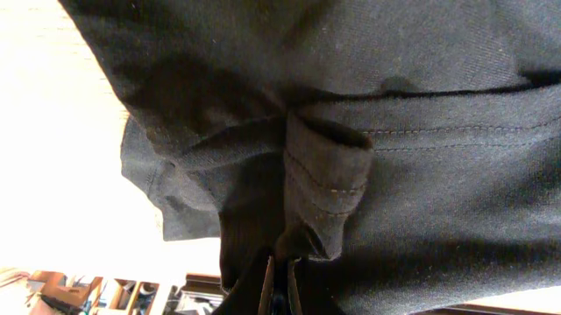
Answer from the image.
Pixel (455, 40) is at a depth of 0.10 m.
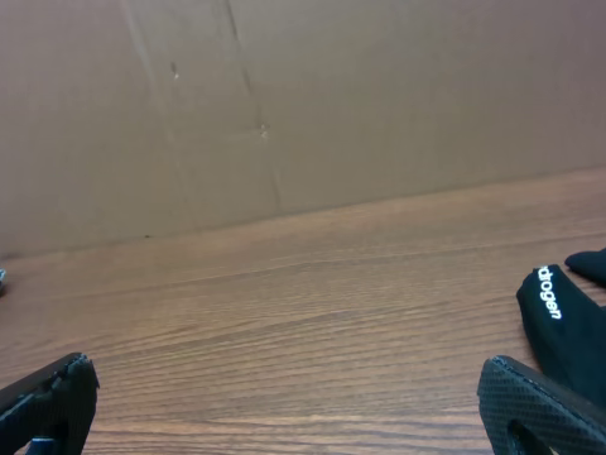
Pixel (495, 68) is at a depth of 0.54 m.
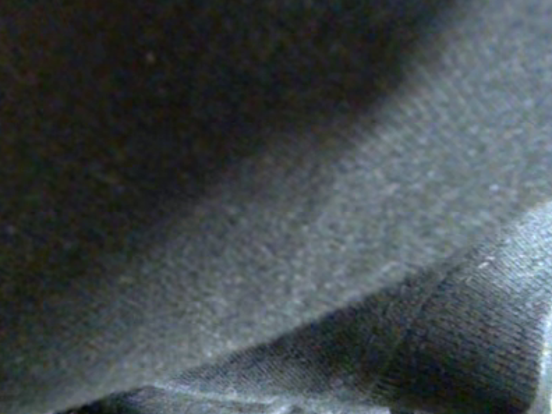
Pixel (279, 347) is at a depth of 0.10 m.
